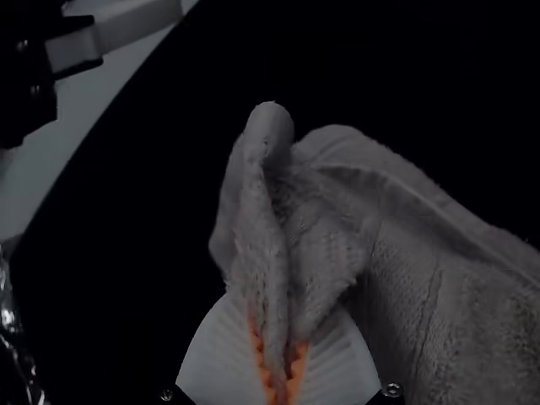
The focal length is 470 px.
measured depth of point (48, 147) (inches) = 19.7
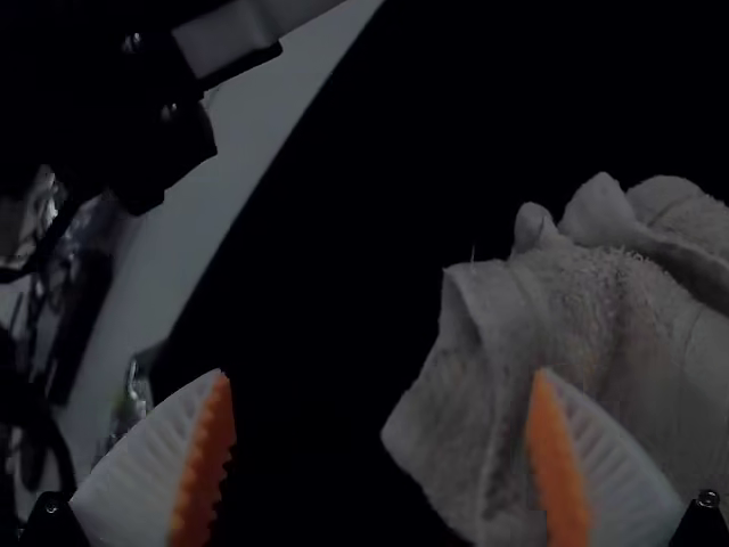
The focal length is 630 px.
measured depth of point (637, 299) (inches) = 5.2
